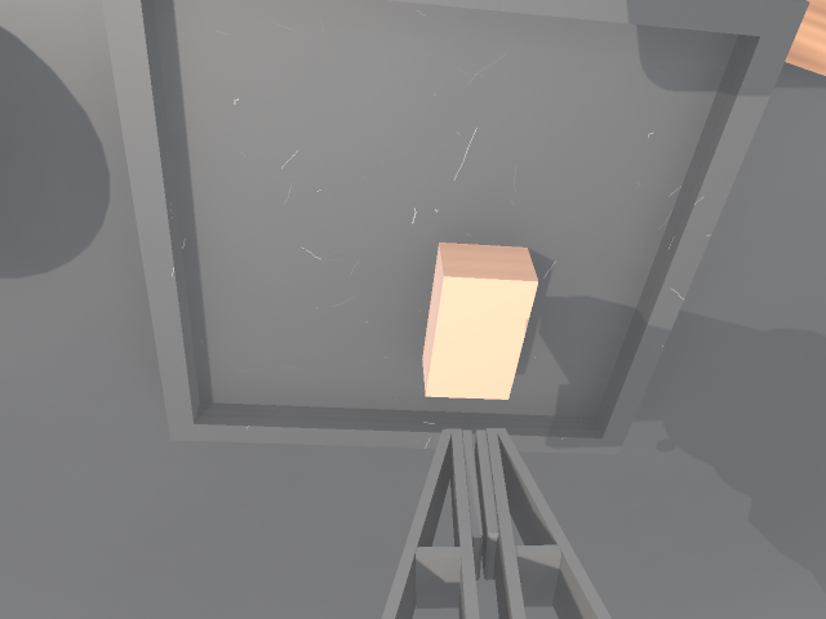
Seen from the wrist camera, the block at pixel (476, 320) is offset from the fingertips by 0.5 cm to the right.
The distance separating the tray at pixel (405, 155) from the fingertips is 6.8 cm.
To be level with the block at pixel (476, 320), the gripper must still advance 4.8 cm.
The lateral shift required before the jaws line up with point (607, 107) is 3.2 cm to the right.
The range from the camera to point (607, 107) is 14.9 cm.
To bring the tool in line with point (697, 360), nudge it right.
